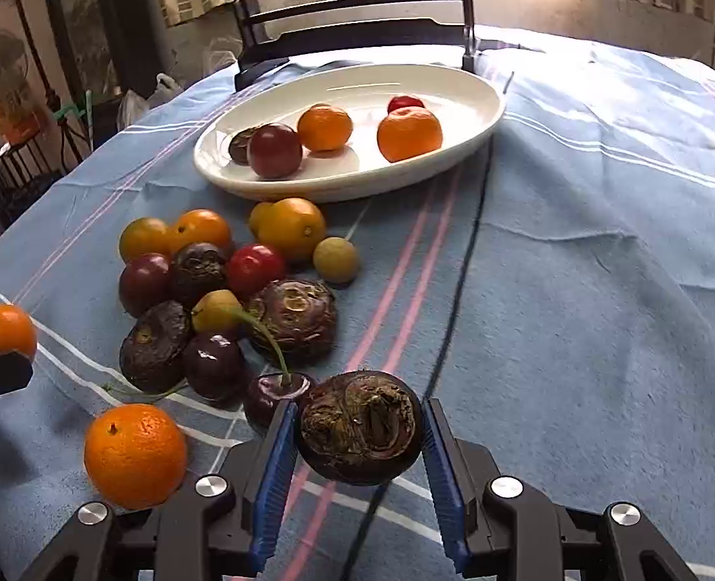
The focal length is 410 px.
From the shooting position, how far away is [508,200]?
9.39 inches

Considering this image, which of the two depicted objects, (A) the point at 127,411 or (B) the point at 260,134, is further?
(B) the point at 260,134

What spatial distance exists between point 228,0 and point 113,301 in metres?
1.206

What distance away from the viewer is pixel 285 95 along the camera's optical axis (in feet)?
1.276

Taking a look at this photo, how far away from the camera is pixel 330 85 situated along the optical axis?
1.298 feet

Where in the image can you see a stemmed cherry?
[273, 397]

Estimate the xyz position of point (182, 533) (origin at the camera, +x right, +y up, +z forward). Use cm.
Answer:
(-3.3, -4.5, 6.1)

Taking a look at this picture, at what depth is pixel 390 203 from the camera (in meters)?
0.258

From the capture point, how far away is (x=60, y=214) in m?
0.361

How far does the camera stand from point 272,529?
0.075 meters

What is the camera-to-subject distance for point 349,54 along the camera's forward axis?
1.877 ft

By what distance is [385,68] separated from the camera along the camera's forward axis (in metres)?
0.387

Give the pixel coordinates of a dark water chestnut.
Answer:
[362,443]

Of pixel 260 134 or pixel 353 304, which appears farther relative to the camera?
pixel 260 134

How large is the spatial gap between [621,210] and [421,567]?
234 millimetres

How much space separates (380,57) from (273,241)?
47.7 centimetres

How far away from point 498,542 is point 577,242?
0.176m

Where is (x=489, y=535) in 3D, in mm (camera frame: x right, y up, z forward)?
(26, -47, 65)
